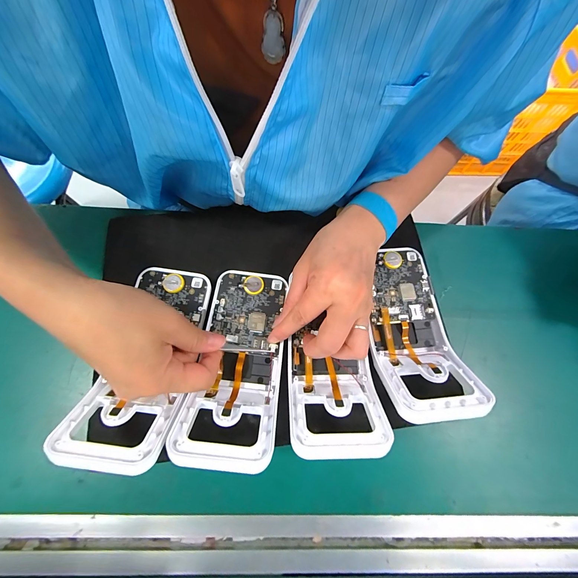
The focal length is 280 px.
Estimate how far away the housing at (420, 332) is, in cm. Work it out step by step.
Edges: (380, 249), (468, 419)
Real span ≈ 18.8 cm
Span in the image = √((468 − 380)² + (419 − 249)²) = 191 px
Distance from the camera = focal length × real span ÷ span in the image = 280 × 18.8 ÷ 191 = 27.6 cm
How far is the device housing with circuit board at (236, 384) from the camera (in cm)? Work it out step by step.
Edges: (239, 270), (217, 470)
Real span ≈ 18.4 cm
Span in the image = √((239 − 217)² + (470 − 270)²) = 201 px
Distance from the camera = focal length × real span ÷ span in the image = 280 × 18.4 ÷ 201 = 25.6 cm
